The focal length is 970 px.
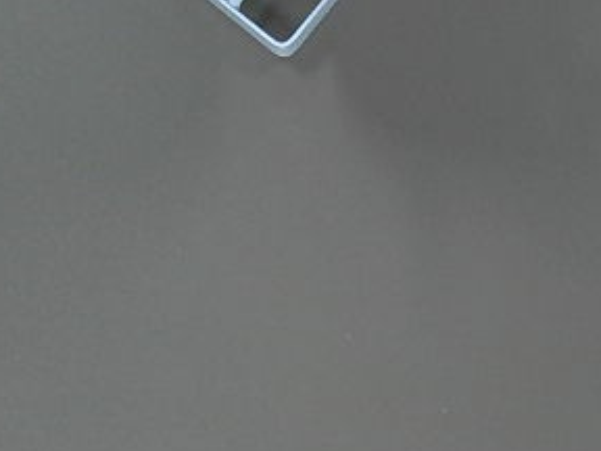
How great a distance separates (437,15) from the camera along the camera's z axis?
0.380 metres

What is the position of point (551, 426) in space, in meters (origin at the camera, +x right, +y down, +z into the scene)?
(0.096, 0.077, 0.362)

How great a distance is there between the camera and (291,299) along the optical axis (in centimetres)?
37.1

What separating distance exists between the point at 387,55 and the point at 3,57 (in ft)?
0.473

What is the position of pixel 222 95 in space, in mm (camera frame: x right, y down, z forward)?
(-29, -49, 380)

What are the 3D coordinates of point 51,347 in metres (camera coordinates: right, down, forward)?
(-0.093, 0.046, 0.372)

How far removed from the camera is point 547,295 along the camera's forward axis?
1.205 feet

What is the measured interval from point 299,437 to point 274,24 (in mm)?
157

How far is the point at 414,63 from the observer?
37.8cm

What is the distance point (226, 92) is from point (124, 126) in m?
0.040

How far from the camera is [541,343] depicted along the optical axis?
366 mm

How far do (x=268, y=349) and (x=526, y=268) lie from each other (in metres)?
0.104

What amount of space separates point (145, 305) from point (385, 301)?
0.297 feet

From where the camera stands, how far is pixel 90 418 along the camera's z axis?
1.212ft

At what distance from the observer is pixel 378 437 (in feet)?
1.195

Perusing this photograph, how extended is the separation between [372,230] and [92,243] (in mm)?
105

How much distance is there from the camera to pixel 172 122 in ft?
1.244

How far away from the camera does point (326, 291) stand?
37.1cm
